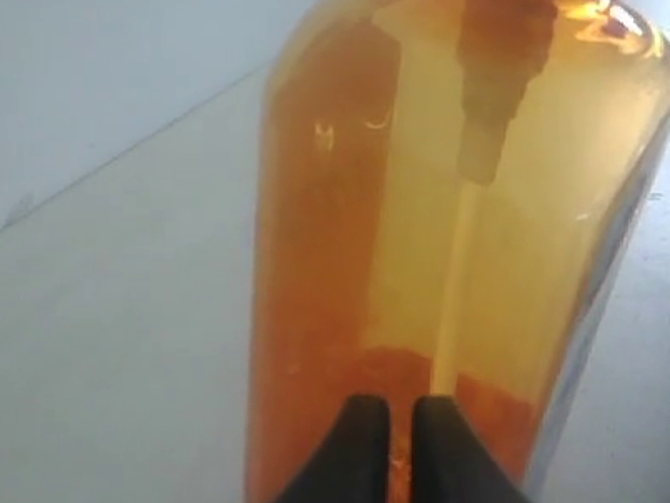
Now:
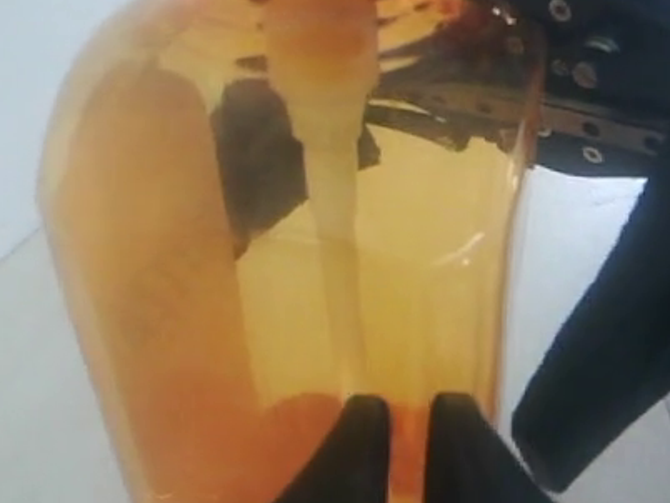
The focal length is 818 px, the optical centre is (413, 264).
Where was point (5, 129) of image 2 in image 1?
[108, 61]
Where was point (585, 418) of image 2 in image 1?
moved
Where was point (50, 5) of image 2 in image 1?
out of view
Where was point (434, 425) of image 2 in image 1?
on the gripper
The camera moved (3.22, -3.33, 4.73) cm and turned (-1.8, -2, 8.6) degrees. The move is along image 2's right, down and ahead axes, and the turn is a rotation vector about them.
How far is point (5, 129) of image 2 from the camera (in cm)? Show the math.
Match in image 1: (108, 61)
Lens distortion: small
Corrected for the turn = (108, 61) rotated by (1.8, 2, -8.6) degrees = (109, 82)
Parallax in x = 109 - 5 = 104 px
Pixels from centre = 109 - 413 = -304 px
Depth = (focal length * move right - pixels from centre * move ahead) / parallax = (818 * 3.22 - (-304) * 4.73) / 104 = (2633.96 - (-1437.92)) / 104 = 4071.88 / 104 = 39.2 cm
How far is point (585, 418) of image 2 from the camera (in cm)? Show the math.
Match in image 1: it moved, so can't triangulate
Estimated depth ≈ 17.0 cm
